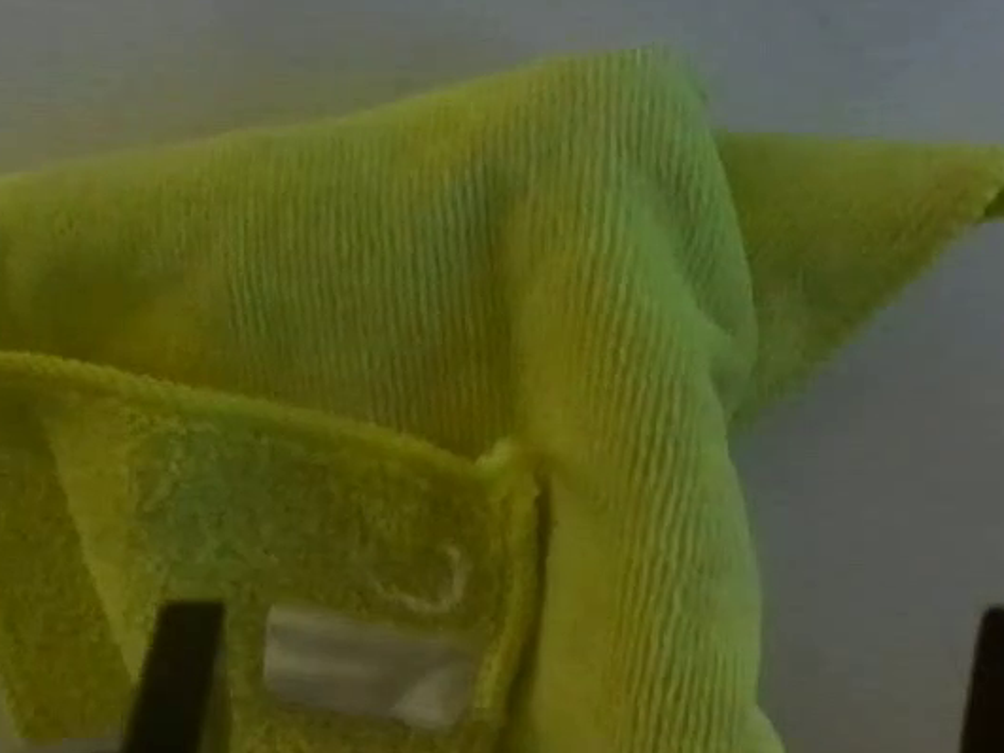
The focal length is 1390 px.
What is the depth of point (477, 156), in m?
0.237
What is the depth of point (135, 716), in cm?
12.9
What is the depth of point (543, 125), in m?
0.233
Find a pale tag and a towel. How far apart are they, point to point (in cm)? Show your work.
Pale tag: at (352, 670), depth ≈ 26.7 cm
Towel: at (299, 252), depth ≈ 24.7 cm
Difference in the image plane ≈ 7.8 cm
Depth difference = 26.7 - 24.7 = 2.0 cm
Distance = sqrt(difference in the image plane^2 + depth difference^2) = sqrt(7.8^2 + 2.0^2) = 8.1 cm
